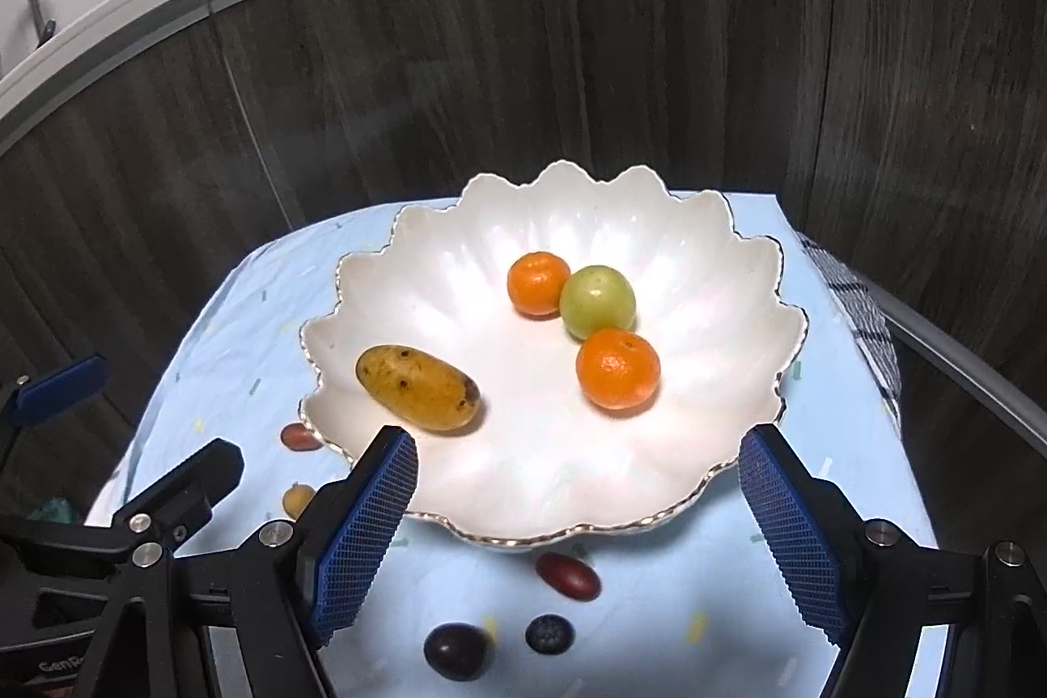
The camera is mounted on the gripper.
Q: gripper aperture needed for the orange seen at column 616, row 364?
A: 4.5 cm.
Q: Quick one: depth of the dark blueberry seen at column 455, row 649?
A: 17.3 cm.
